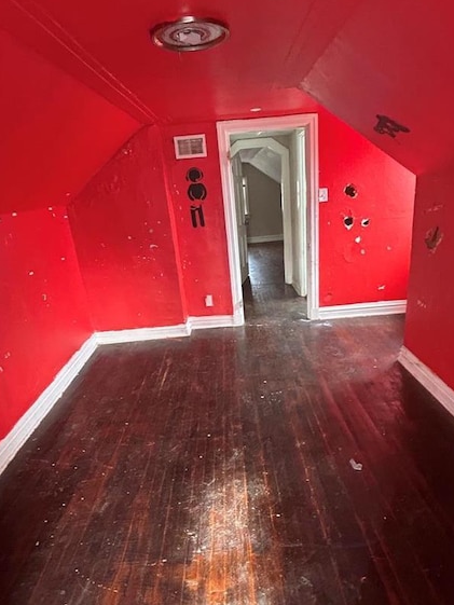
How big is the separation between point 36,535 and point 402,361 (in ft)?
8.27

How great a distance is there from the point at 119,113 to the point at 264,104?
105 centimetres

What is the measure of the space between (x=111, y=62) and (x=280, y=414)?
2012mm

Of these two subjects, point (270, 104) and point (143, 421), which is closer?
point (143, 421)

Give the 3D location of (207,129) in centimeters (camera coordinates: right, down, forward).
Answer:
(-16, -147, 357)

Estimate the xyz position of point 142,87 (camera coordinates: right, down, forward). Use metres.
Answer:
(-0.45, -1.15, 2.26)

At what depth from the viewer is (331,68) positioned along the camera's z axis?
1879 mm

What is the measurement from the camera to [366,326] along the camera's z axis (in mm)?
3729

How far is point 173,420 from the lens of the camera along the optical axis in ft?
8.25

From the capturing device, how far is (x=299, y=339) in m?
3.58

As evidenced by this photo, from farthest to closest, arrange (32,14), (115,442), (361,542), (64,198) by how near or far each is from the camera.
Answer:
(64,198)
(115,442)
(361,542)
(32,14)

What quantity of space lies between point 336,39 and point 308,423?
6.17 feet

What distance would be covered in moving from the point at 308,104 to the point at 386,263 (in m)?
1.57

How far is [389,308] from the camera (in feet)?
13.0

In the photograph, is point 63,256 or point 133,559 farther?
point 63,256

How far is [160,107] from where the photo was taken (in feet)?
9.22

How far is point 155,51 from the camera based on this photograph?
170cm

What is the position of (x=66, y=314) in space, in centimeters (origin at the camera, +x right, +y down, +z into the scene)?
(-131, 11, 333)

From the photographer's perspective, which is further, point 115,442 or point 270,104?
point 270,104

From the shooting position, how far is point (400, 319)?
3790 millimetres

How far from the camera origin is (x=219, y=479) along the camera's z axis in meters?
1.97

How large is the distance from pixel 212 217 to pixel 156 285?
0.81 meters

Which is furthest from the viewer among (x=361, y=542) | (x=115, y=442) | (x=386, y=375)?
(x=386, y=375)
